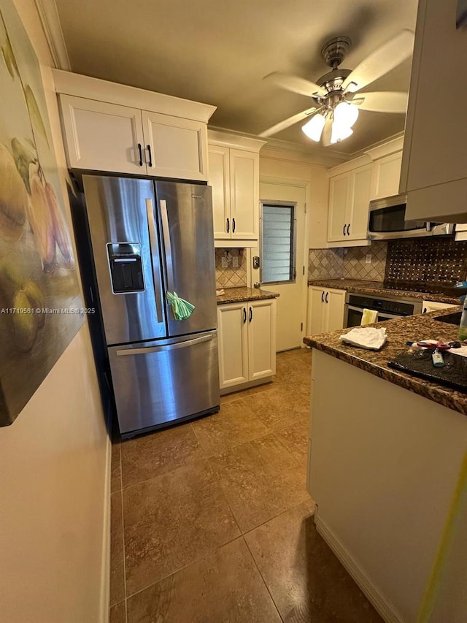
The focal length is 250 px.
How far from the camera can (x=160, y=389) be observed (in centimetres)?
189

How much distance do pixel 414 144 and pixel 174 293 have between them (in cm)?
148

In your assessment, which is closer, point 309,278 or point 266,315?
point 266,315

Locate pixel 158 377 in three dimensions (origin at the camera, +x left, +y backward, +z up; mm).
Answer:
(565, -1873, -496)

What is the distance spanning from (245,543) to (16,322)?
1.39 metres

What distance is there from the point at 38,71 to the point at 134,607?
207 centimetres

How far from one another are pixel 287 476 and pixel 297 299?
233cm

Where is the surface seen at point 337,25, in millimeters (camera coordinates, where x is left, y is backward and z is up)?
(-582, -1389, 1598)

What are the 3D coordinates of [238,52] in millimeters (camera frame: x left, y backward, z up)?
(-35, -1566, 1636)

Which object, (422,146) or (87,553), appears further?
(87,553)

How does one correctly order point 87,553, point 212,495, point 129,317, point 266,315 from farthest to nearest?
point 266,315 > point 129,317 > point 212,495 > point 87,553

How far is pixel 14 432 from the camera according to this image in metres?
0.46

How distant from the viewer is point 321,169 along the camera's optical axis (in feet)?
10.8

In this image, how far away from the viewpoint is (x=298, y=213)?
3.25 metres

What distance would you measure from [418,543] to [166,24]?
2546 mm

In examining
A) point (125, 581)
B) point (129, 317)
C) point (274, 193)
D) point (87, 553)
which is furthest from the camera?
point (274, 193)

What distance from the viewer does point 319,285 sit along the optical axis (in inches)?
128

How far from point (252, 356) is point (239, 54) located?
2.28m

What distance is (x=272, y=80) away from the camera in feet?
5.96

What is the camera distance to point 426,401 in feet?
2.36

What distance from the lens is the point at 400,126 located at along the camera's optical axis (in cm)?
253

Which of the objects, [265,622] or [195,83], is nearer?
[265,622]

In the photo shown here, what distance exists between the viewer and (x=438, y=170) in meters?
0.62
